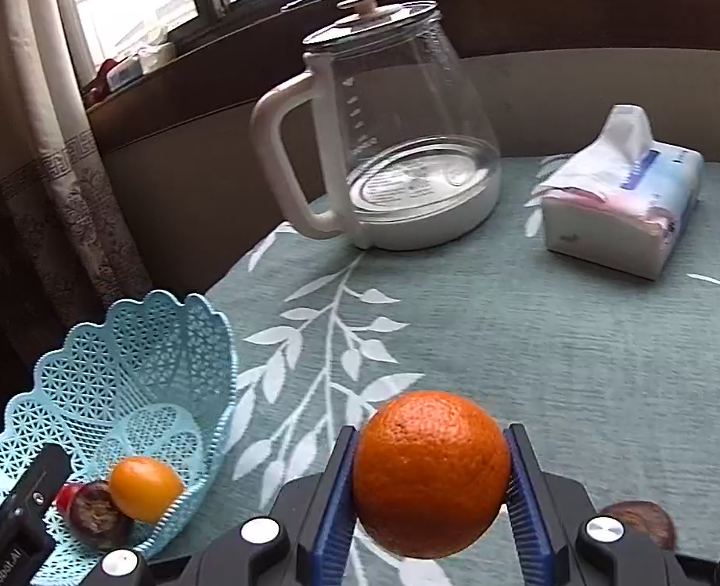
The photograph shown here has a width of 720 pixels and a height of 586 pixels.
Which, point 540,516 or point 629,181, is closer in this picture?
point 540,516

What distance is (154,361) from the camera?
1.094 feet

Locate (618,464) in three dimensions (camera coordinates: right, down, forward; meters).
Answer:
(0.120, 0.081, 0.192)

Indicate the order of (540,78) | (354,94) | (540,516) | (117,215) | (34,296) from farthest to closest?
(34,296) > (117,215) > (540,78) > (354,94) > (540,516)

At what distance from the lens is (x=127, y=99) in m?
0.795

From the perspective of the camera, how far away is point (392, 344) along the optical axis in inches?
12.12

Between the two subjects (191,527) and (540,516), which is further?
(191,527)

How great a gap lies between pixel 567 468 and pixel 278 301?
0.839 feet

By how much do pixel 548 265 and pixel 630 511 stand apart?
20.1 cm

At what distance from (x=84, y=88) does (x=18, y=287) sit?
0.628m

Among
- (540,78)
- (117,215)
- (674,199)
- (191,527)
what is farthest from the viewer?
(117,215)

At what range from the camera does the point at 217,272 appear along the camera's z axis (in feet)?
3.141

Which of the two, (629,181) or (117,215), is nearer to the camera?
(629,181)

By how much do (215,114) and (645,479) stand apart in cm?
75.9

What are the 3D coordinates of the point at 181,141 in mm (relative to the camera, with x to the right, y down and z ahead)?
(-327, -270, 796)

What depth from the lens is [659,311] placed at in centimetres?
25.2

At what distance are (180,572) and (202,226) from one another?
88.3 centimetres

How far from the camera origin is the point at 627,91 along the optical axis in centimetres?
43.4

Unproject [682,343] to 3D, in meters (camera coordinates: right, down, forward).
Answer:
(0.180, 0.027, 0.225)

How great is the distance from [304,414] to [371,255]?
0.582ft

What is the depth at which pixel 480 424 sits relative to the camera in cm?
9.7

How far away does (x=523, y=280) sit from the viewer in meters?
0.316

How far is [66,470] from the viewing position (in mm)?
186
